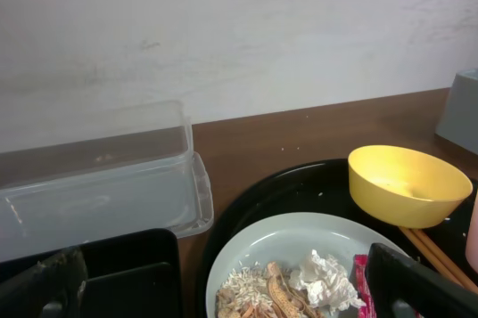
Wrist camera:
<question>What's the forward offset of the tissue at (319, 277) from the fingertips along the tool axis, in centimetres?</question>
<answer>11.4 cm.</answer>
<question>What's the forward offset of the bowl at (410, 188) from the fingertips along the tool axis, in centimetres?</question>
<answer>23.2 cm.</answer>
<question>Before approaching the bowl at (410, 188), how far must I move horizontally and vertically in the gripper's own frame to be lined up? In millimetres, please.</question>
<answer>225 mm to the right / 117 mm down.</answer>
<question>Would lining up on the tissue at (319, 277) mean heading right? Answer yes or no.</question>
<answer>Yes.</answer>
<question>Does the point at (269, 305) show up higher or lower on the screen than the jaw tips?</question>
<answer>Lower.</answer>
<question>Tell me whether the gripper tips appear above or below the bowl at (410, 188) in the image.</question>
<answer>Below.</answer>
